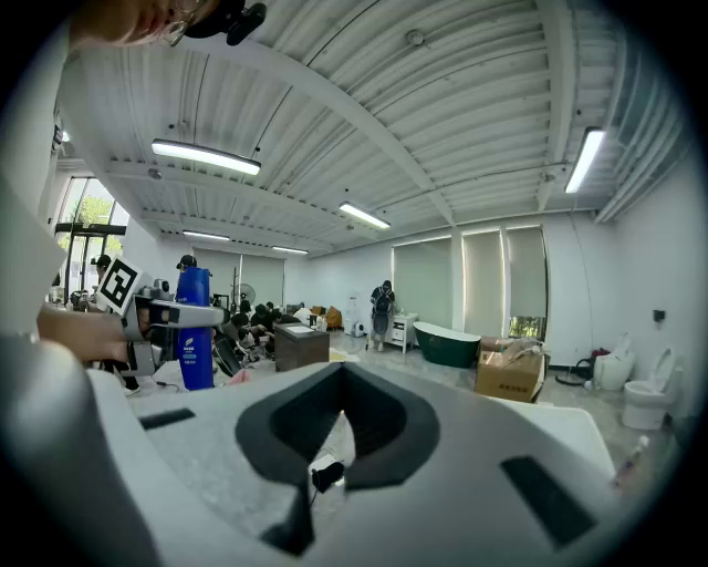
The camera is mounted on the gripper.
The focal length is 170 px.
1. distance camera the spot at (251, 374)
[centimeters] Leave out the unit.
216.5
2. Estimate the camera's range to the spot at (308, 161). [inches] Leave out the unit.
72.1
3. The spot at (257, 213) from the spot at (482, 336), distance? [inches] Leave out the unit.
210.9
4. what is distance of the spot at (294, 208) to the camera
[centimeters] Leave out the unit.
274.8
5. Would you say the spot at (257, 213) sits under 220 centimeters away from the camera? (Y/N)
N
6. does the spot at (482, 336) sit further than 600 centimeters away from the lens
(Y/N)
N
